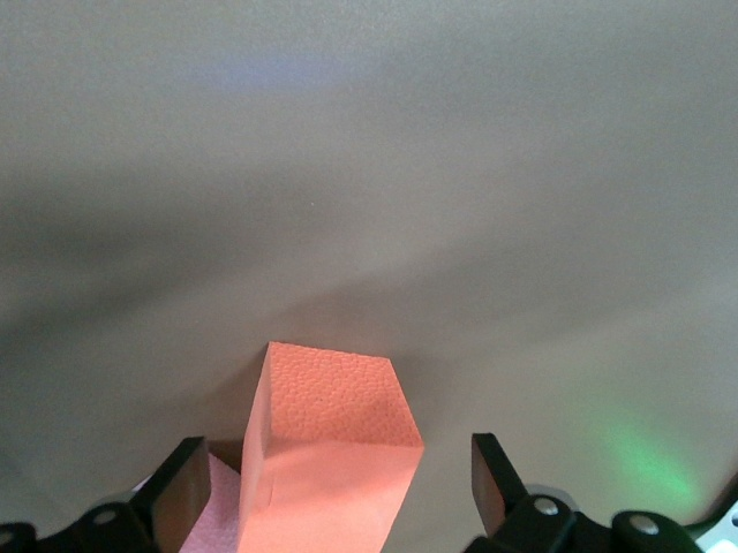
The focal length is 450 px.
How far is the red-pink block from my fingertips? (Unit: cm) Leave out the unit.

0.8

